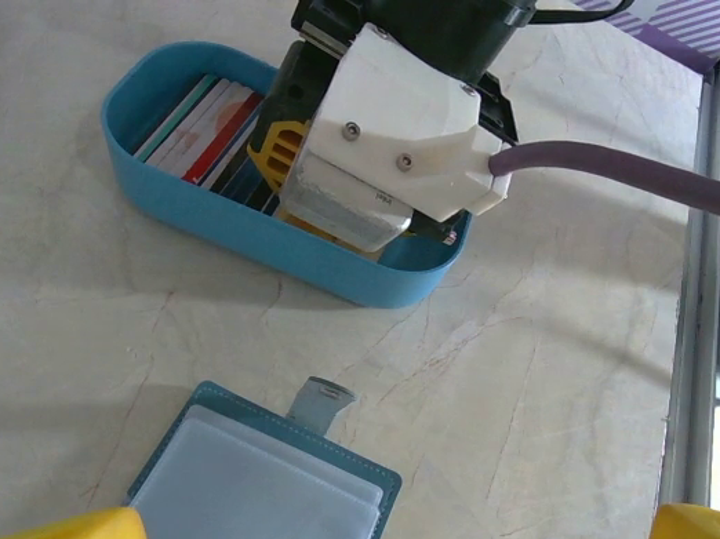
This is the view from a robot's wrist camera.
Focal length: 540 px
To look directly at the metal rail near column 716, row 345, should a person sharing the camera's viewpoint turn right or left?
right
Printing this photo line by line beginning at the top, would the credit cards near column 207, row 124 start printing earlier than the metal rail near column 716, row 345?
yes
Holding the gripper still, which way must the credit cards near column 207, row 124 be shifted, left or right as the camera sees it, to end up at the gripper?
right
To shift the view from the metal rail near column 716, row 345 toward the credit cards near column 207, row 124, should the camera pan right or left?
left
